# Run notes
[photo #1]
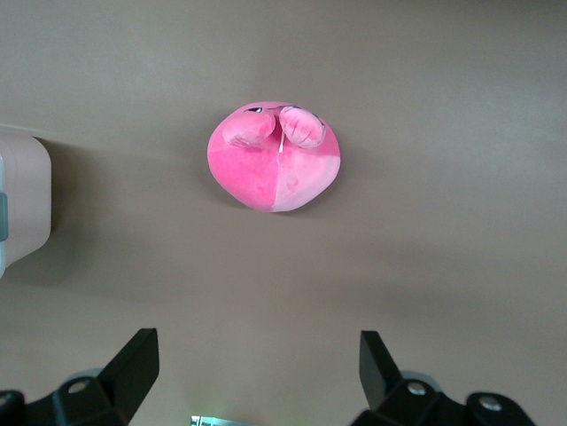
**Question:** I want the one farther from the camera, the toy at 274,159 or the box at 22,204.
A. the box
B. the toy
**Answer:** A

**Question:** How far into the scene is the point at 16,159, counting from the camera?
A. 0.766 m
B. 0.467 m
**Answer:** B

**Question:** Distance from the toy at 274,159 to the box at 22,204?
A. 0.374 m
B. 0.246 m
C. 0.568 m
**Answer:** A

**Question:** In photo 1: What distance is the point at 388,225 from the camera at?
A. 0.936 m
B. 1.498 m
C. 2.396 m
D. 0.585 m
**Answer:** D

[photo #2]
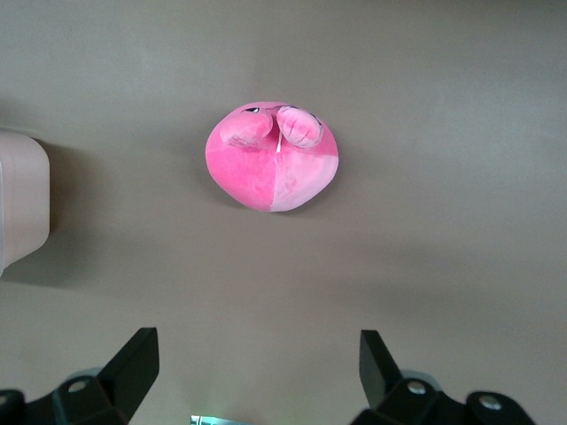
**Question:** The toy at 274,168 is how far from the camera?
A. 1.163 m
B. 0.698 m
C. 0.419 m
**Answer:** C

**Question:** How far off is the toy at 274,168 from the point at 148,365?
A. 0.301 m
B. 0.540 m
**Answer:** A

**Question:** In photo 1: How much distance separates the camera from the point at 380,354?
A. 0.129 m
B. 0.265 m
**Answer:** A

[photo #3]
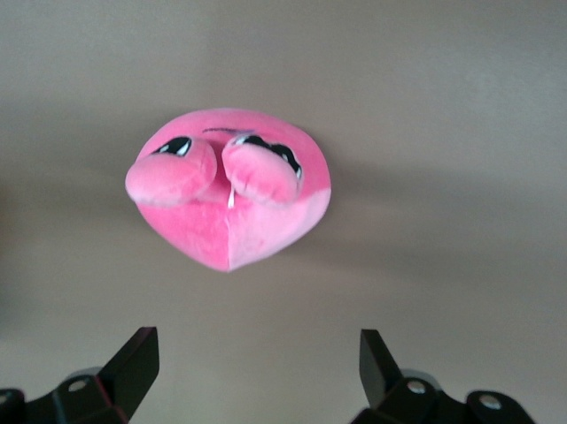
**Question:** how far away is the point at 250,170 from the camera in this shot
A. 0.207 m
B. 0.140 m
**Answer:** A

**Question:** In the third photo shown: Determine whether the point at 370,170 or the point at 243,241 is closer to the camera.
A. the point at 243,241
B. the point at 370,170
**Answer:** A

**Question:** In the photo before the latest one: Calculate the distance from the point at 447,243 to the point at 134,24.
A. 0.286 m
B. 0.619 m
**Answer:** B

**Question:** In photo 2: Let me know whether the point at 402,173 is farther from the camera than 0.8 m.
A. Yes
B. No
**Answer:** B

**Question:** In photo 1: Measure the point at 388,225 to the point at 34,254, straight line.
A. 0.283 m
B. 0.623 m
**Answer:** B

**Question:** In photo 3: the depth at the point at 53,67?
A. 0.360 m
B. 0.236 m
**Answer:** A

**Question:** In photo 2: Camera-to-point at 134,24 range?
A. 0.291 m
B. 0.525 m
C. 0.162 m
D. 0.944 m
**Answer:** B

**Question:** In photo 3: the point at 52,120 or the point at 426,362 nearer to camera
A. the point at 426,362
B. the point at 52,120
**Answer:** B

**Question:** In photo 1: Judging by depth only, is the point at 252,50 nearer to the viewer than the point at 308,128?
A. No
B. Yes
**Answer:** A

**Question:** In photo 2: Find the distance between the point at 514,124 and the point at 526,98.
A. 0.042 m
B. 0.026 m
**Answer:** A

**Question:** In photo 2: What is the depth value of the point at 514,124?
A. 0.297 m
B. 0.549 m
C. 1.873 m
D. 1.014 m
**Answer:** B

